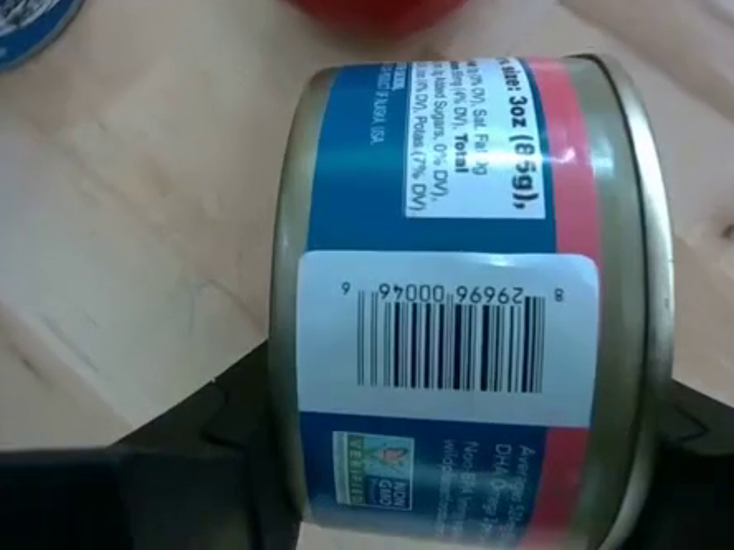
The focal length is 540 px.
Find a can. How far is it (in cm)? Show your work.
Location: (473, 296)
Endpoints: (271, 296), (672, 303)
Apparent size = sqrt((672 - 271)^2 + (303 - 296)^2) = 401 px
Physical size ≈ 4.6 cm
Depth = focal length * physical size / apparent size = 540 * 4.6 / 401 = 6.2 cm
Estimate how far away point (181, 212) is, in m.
0.15
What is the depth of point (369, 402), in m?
0.06
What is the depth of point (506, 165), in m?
0.06
